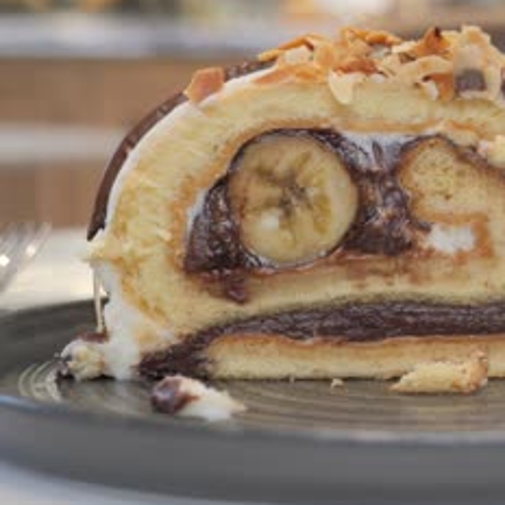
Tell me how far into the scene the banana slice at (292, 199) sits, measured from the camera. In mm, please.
541 millimetres.
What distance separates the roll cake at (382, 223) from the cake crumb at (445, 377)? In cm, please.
5.9 centimetres.
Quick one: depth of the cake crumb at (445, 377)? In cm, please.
50.3 centimetres.
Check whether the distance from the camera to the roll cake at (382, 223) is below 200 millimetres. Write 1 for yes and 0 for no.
0
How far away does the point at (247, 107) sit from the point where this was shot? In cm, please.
53.9 centimetres.
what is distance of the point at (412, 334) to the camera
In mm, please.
547 millimetres.
